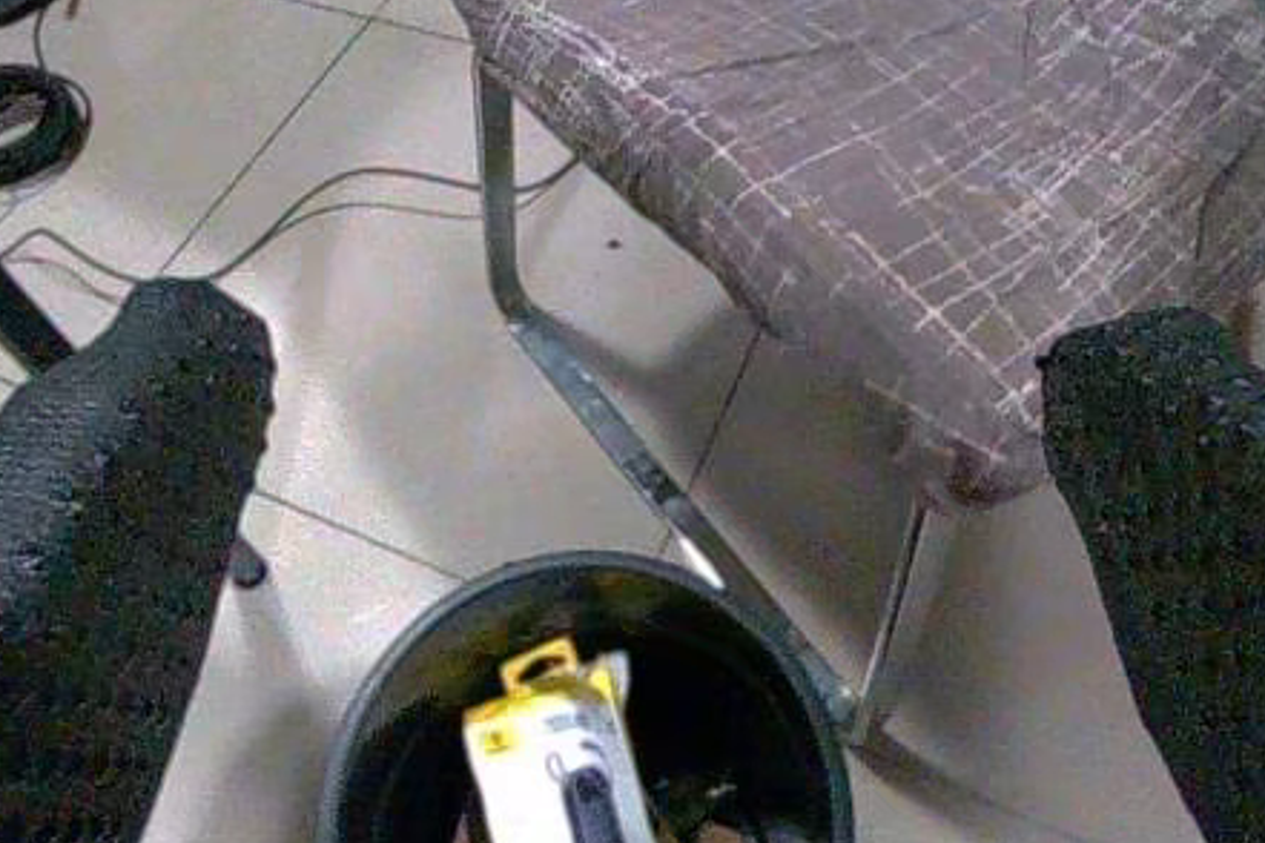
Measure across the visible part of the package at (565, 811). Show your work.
Real span ≈ 8.6 cm
Endpoints: (487, 832), (643, 792)
Apparent span = √((643 − 487)² + (832 − 792)²) = 161 px
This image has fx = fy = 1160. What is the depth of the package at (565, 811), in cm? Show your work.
Distance from the camera = focal length × real span ÷ apparent span = 1160 × 8.6 ÷ 161 = 62.0 cm
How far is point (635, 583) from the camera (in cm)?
60.6
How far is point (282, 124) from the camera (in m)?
1.166
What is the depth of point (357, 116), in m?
1.162
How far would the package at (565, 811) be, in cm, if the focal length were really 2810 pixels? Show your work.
Distance from the camera = focal length × real span ÷ apparent span = 2810 × 8.6 ÷ 161 = 150.1 cm
